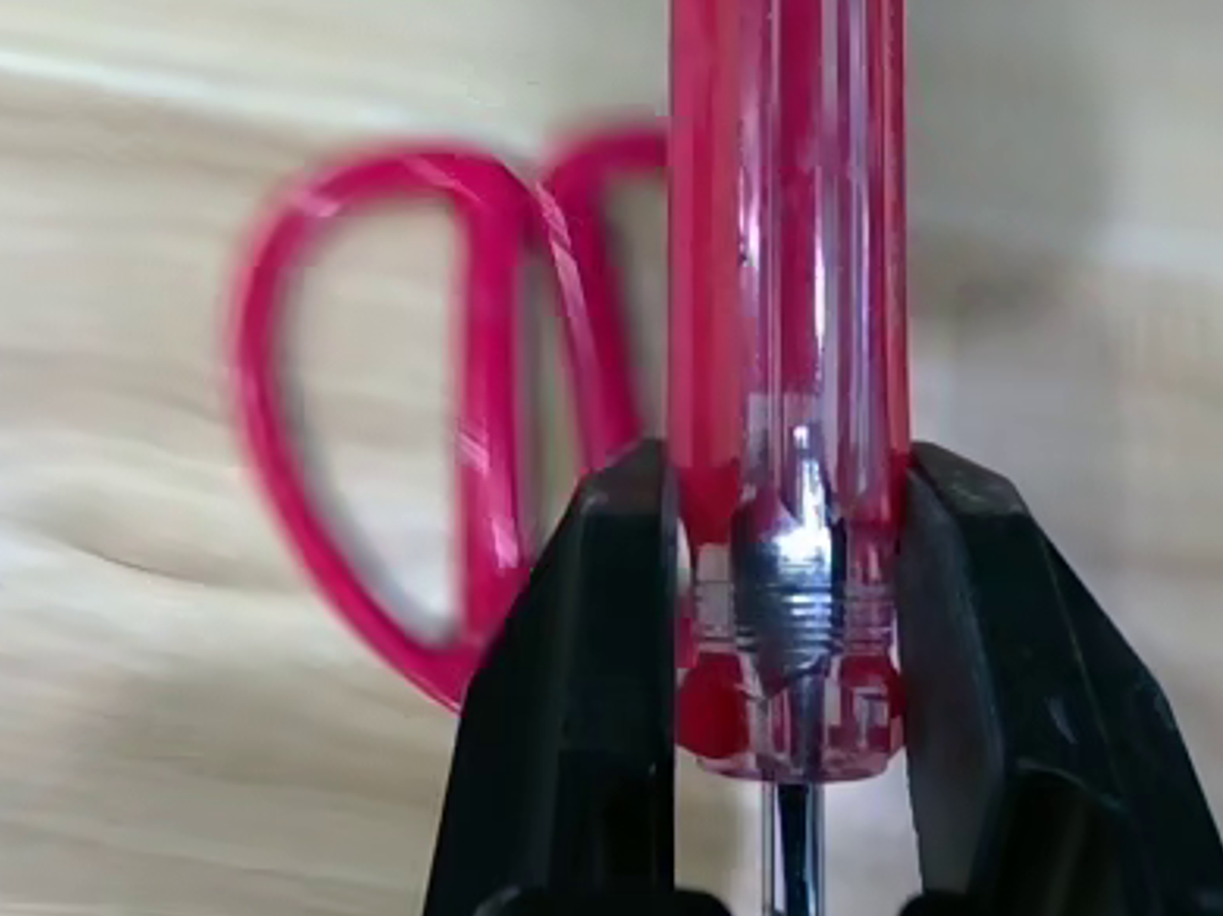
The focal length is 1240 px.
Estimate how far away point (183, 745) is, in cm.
16.7
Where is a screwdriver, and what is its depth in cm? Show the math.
Pixel: (785, 296)
Edge pixels: (669, 382), (907, 382)
Span in the image = 907 - 669 = 238 px
Physical span ≈ 2.4 cm
Depth = focal length × physical span / span in the image = 1240 × 2.4 / 238 = 12.5 cm
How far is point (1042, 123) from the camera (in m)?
0.209
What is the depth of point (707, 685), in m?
0.115
